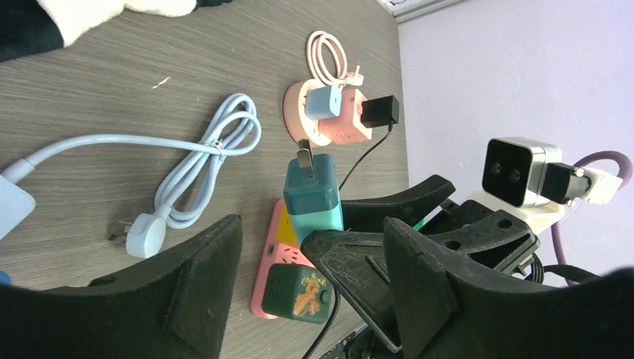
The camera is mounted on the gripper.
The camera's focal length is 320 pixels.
### When handing tools across in bottom-to-top image order, which of the black plug adapter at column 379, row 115 or the teal plug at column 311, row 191 passes over first? Format: JSON
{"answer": "the teal plug"}

### If detections are sorted by top-left-origin y in ascending order, which comes first, the teal plug or the black plug adapter? Format: JSON
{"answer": "the black plug adapter"}

